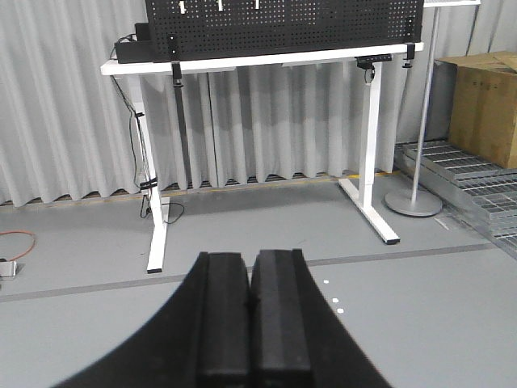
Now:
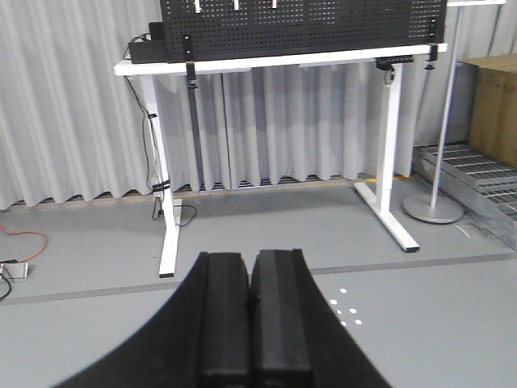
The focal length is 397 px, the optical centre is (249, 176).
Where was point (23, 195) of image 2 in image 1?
[10, 195]
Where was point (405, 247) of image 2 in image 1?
[386, 240]
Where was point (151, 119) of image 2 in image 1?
[138, 118]
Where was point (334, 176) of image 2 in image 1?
[320, 173]
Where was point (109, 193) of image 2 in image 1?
[97, 192]
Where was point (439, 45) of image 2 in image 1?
[415, 44]
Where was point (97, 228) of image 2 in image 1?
[85, 226]
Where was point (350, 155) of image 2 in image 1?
[335, 152]
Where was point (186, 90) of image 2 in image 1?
[172, 89]
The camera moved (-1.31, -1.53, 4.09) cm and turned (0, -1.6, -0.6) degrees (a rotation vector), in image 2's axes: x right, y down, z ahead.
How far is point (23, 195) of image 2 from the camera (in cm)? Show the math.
Same point in image 1: (10, 195)
Lens distortion: small
With the camera's turn undone = (10, 195) rotated by (0, 1.6, 0.6) degrees = (25, 192)
Parallax in y = 192 - 195 = -3 px, too small to triangulate
Depth by eye ≈ 222.9 cm
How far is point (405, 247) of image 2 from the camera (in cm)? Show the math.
Same point in image 1: (386, 240)
Lens distortion: small
With the camera's turn undone = (386, 240) rotated by (0, 1.6, 0.6) degrees = (398, 242)
Parallax in x = 398 - 405 = -7 px, too small to triangulate
Depth by eye ≈ 170.2 cm
